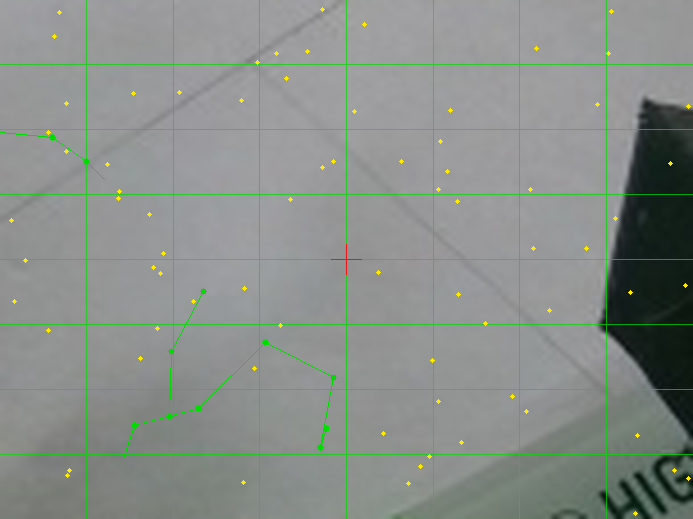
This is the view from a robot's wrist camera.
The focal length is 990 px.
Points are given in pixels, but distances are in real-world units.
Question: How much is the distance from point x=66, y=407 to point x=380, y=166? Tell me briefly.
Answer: Straight line: 6.6 cm.

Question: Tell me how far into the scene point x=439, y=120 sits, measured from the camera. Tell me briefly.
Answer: Maybe 17.6 cm.

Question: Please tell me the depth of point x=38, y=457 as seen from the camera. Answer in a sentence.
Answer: It's roughly 13.7 cm from the lens.

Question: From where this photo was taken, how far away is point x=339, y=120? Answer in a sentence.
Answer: It's about 17.3 cm away.

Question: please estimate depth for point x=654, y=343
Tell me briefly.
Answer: 10.8 cm.

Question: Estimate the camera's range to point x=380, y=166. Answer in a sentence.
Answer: It's about 17.0 cm away.

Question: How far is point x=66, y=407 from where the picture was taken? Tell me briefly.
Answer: Looks like 14.1 cm.

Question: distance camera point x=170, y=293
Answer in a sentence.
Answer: That's 15.3 cm.

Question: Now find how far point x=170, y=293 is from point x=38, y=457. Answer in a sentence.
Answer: I'd say 3.2 cm.

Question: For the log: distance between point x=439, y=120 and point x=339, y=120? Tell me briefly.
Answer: About 1.8 cm, straight-line.

